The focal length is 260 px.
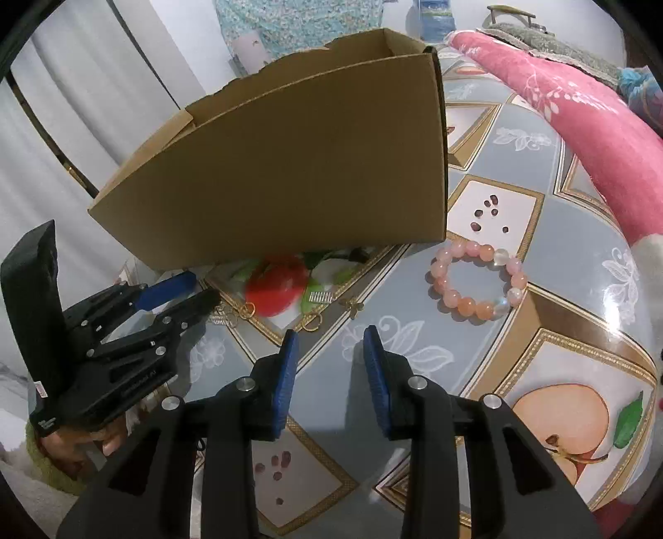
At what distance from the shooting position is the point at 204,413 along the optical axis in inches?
2.59

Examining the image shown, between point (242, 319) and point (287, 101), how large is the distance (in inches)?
5.54

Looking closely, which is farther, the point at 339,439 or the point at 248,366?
the point at 248,366

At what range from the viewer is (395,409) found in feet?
0.226

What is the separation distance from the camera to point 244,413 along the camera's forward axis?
2.61 inches

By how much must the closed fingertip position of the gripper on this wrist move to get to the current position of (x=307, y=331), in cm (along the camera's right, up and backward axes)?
(-1.3, 0.3, -2.1)

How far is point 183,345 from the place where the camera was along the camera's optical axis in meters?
0.177

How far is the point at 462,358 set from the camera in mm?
110

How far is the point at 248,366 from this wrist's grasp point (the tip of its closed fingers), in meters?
0.060

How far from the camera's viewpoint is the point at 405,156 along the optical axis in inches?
3.99

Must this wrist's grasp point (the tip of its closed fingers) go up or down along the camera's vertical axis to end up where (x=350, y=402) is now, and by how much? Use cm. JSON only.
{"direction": "down", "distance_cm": 2.9}

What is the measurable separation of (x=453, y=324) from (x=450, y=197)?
0.322 ft

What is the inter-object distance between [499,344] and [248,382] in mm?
117

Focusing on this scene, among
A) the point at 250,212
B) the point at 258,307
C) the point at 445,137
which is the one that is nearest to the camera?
the point at 445,137

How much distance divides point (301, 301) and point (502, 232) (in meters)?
0.139

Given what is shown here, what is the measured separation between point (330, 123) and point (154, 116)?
5.854ft

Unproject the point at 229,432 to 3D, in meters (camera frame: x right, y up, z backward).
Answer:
(-0.026, -0.042, -0.054)

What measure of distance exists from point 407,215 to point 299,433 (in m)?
0.133

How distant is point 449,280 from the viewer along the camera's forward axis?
5.17 inches

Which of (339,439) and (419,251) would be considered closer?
(339,439)

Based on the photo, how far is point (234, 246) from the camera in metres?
0.183

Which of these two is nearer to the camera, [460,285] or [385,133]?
[385,133]

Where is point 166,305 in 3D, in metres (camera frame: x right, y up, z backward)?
(-0.155, -0.030, -0.208)

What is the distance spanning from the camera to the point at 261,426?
6.2 cm

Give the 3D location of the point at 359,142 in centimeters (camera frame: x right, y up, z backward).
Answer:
(1.4, 5.7, -9.8)

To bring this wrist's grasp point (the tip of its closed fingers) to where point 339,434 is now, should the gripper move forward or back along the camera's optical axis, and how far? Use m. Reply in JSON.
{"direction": "back", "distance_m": 0.018}

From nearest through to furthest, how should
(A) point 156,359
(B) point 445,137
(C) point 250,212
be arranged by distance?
(B) point 445,137 < (A) point 156,359 < (C) point 250,212
